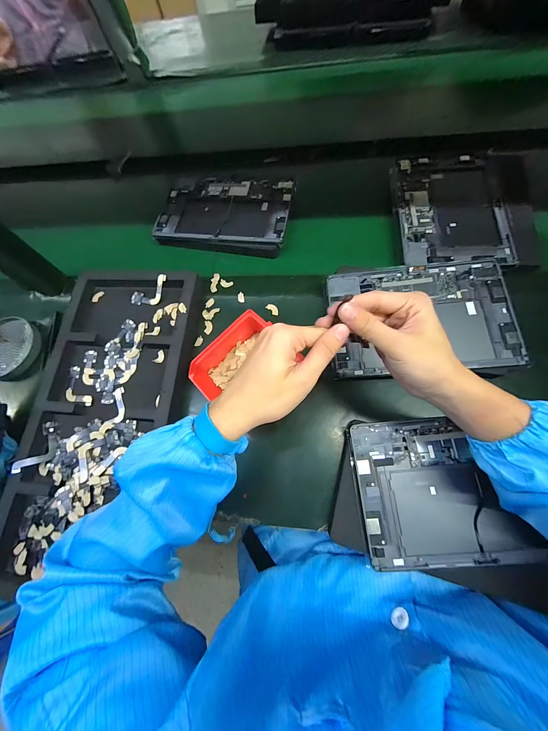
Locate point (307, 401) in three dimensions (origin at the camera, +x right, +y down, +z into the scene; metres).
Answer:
(0.052, 0.055, 0.419)

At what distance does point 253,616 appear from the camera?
0.267m

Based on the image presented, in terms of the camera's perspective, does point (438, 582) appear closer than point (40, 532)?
Yes

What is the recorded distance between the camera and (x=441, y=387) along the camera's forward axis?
0.244 metres

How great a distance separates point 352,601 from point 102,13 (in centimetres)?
121.9

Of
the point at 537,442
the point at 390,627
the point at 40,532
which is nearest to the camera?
the point at 537,442

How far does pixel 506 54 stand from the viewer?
725 mm

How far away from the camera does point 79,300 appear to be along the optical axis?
0.479 metres

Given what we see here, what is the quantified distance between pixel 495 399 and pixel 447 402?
0.129 ft

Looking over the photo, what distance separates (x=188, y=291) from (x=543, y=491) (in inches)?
19.32

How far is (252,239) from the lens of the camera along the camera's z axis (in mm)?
492

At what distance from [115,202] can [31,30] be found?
2.945ft

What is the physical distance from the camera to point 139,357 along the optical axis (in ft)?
1.476

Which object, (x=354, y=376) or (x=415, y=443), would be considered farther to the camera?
(x=354, y=376)

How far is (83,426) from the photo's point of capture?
0.420 metres

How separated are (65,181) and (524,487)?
91.3 cm

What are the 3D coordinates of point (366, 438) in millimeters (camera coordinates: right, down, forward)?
(122, 96, 360)

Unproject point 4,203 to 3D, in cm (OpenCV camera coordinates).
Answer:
(-52.7, -31.7, 53.1)

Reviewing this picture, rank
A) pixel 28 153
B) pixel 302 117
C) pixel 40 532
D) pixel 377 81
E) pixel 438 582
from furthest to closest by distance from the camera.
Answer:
pixel 28 153 → pixel 302 117 → pixel 377 81 → pixel 40 532 → pixel 438 582

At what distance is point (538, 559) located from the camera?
11.58 inches

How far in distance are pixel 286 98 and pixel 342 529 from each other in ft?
3.900

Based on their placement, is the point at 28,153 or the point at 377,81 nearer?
the point at 377,81

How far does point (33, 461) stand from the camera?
1.331ft
